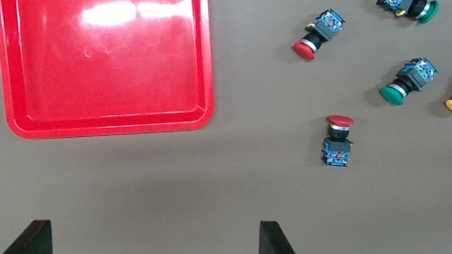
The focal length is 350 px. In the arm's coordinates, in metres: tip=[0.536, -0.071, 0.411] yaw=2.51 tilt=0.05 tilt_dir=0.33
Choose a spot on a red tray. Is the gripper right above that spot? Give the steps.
Red tray: pixel (104, 43)
Spot straight below the gripper: (179, 101)
Gap right in the image: about -0.119 m
Gap up in the image: about 0.096 m
Image right, in the arm's axes = (cos(yaw), sin(yaw)) = (cos(2.51), sin(2.51)) = (-0.807, 0.590)
Image up, in the arm's axes = (-sin(yaw), cos(yaw)) = (-0.590, -0.807)
Move = gap right * image right + gap up * image up = -0.119 * (-0.807, 0.590) + 0.096 * (-0.590, -0.807) = (0.039, -0.148) m
Goal = tip + move = (0.536, -0.071) + (0.039, -0.148) = (0.575, -0.219) m
Length of the move = sqrt(0.039^2 + (-0.148)^2) = 0.153 m
Lined up (within 0.02 m)? 0.153 >= 0.02, so no
